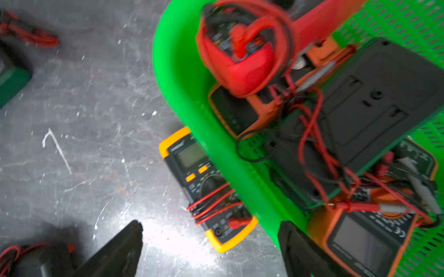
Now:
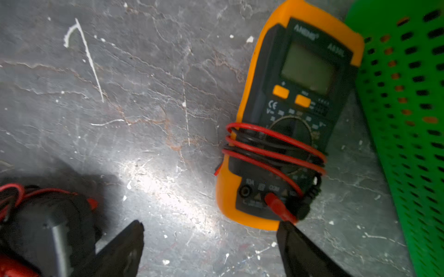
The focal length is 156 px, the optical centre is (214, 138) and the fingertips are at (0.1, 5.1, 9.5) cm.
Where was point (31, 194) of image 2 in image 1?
[25, 250]
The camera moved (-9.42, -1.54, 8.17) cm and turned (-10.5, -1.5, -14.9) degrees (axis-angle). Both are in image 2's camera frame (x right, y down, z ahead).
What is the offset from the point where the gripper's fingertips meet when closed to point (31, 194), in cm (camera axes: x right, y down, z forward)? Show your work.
In image 1: (25, 250)
Lens distortion: small, but non-square pixels can throw off triangulation
Depth by eye ~ 13.2 cm
Right of the camera ~ -15.6 cm
Down from the camera ~ 4.4 cm
From the fingertips = (right, down, depth) - fingertips = (-15.6, 4.4, 13.2) - (0.1, 5.1, 9.5) = (-15.7, -0.7, 3.7) cm
Between the fingers? no
